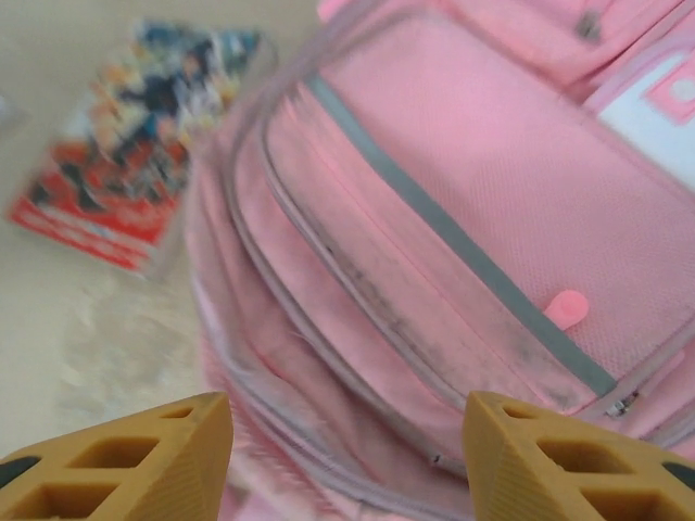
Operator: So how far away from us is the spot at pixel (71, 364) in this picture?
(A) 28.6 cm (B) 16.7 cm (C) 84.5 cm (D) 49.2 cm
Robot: (A)
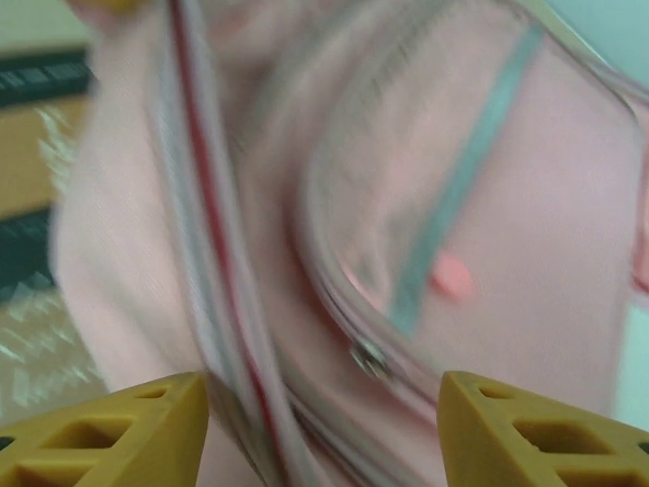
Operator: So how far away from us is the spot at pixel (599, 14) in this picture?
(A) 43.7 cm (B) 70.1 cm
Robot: (A)
